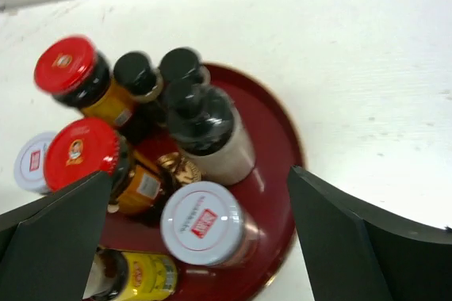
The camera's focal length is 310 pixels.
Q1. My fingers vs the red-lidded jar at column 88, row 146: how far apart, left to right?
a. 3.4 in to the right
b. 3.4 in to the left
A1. b

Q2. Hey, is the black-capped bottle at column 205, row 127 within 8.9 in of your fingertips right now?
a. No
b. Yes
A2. b

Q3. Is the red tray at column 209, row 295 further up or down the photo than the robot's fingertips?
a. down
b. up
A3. a

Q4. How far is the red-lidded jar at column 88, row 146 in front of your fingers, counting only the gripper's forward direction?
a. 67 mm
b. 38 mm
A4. a

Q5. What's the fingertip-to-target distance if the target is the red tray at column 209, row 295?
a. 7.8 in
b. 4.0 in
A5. a

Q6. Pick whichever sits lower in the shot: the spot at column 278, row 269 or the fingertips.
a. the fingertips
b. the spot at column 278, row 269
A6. b

